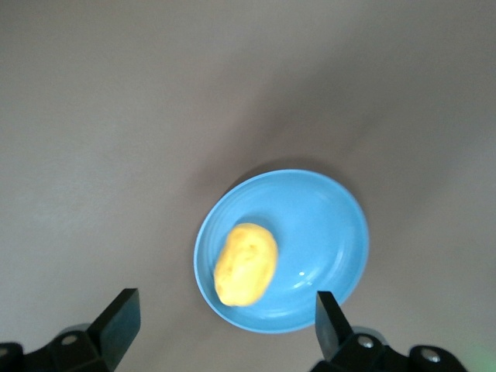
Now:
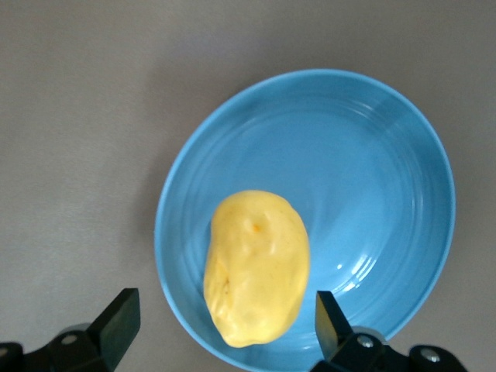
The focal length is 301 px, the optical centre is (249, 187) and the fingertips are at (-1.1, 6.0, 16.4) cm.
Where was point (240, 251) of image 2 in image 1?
[241, 255]
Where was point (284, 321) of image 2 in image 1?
[254, 296]
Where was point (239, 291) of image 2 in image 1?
[236, 275]
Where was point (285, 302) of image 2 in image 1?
[257, 286]
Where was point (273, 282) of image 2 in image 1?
[254, 275]
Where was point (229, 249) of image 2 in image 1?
[235, 253]
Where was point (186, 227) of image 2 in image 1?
[213, 230]
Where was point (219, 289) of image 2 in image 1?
[225, 272]
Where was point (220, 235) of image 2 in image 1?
[231, 245]
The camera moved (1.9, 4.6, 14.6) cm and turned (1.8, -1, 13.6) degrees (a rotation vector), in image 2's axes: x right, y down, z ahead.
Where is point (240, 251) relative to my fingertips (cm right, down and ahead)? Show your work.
Same point in image 1: (241, 255)
Lens distortion: small, but there's too little parallax to triangulate reliably
Estimated depth ≈ 16.1 cm
Right of the camera = (x − centre x) × depth ÷ focal length = (240 − 249) × 16.1 ÷ 301 = -0.5 cm
Down from the camera = (y − centre y) × depth ÷ focal length = (251 − 187) × 16.1 ÷ 301 = 3.4 cm
From the fingertips = (right, down, depth) − fingertips = (-0.5, 3.4, 16.1) − (-1.1, 6.0, 16.4) = (0.6, -2.6, -0.3) cm
Between the fingers? no
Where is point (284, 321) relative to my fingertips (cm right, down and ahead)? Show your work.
Same point in image 1: (254, 296)
Lens distortion: small
With the camera's turn undone = (254, 296) rotated by (-1.8, 1, -13.6) degrees = (286, 302)
Disparity in y = 302 − 321 = -19 px
Pixels from centre = 302 − 187 = 115 px
Depth = (focal length × move down − pixels from centre × move ahead) ÷ disparity = (301 × 4.6 − 115 × 14.6) ÷ (-19) = (1384.6 − 1679) ÷ (-19) = -294.4 ÷ (-19) = 15.5 cm
Right of the camera = (x − centre x) × depth ÷ focal length = (284 − 249) × 15.5 ÷ 301 = 1.8 cm
Down from the camera = (y − centre y) × depth ÷ focal length = (321 − 187) × 15.5 ÷ 301 = 6.9 cm
From the fingertips = (right, down, depth) − fingertips = (1.8, 6.9, 15.5) − (-1.1, 6.0, 16.4) = (2.9, 0.9, -0.9) cm
Between the fingers? maybe
